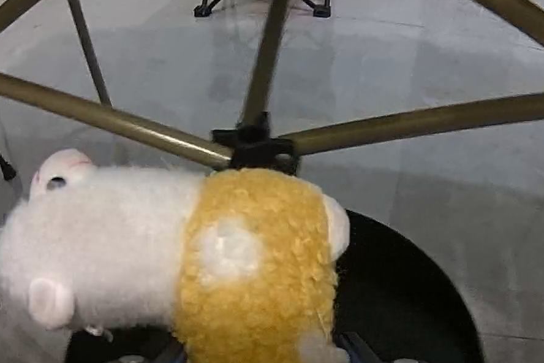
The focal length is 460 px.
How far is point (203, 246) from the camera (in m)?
0.123
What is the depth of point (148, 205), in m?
0.127
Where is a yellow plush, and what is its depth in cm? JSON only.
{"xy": [255, 288], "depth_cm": 12.0}
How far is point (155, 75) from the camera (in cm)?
90.5
